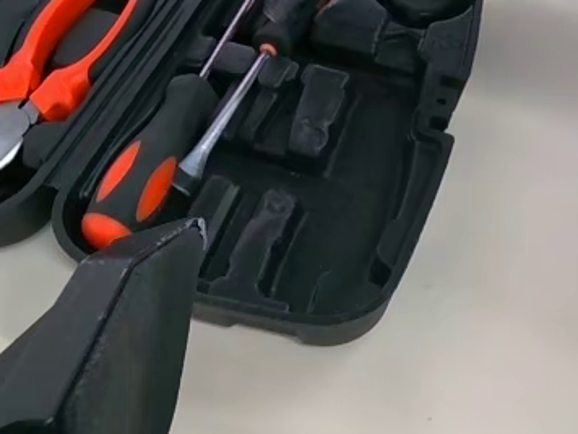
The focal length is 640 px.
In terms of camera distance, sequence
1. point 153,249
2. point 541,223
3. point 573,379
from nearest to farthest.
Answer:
point 153,249
point 573,379
point 541,223

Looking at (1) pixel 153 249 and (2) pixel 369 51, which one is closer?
(1) pixel 153 249

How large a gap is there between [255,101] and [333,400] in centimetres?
13.5

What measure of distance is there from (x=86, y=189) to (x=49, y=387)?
0.208m

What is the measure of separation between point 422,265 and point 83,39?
19.2 cm

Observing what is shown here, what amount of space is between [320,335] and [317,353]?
0.011 meters

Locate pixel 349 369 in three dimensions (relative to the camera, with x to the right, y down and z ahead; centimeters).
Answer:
(2.3, 5.6, 23.8)

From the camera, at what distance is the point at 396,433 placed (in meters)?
0.224

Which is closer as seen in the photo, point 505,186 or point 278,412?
point 278,412

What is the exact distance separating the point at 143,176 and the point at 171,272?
0.568 ft

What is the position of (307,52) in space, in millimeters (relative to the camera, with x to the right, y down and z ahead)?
(10, -81, 321)

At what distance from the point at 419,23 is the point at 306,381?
19.0 cm

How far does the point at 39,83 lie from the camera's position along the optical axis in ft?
0.982

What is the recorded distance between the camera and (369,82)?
0.309 m

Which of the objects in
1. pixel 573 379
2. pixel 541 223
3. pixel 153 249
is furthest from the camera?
pixel 541 223

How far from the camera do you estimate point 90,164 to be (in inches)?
10.43

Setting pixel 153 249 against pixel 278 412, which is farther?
pixel 278 412

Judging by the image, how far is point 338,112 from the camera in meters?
0.282

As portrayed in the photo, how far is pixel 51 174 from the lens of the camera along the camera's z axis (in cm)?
26.3

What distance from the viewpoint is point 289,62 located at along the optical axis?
298 mm

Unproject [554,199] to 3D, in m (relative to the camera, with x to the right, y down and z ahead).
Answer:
(0.119, -0.008, 0.278)

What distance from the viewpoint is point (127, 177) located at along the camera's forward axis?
0.257 meters

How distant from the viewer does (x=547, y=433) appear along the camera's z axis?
220mm
